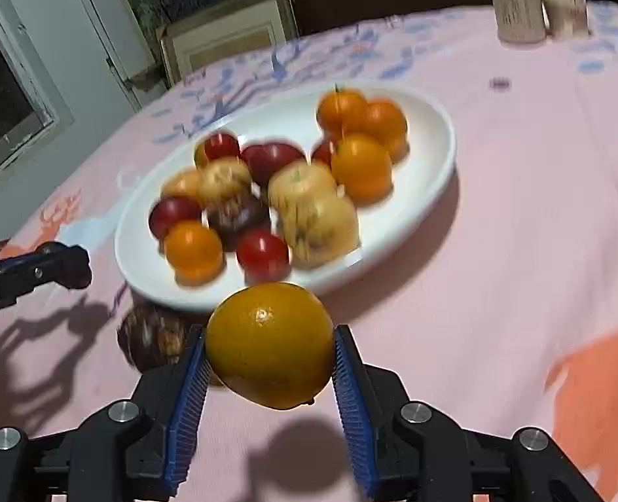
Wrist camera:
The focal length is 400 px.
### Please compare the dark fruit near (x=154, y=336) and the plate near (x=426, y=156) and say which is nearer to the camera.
dark fruit

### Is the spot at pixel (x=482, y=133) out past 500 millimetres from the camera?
no

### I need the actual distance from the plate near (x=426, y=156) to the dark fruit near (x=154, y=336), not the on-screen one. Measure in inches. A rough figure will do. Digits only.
8

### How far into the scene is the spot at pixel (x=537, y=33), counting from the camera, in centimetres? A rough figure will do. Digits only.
38

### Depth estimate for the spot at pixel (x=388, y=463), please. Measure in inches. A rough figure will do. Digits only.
3

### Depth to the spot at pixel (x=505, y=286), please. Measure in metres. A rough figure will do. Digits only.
0.18

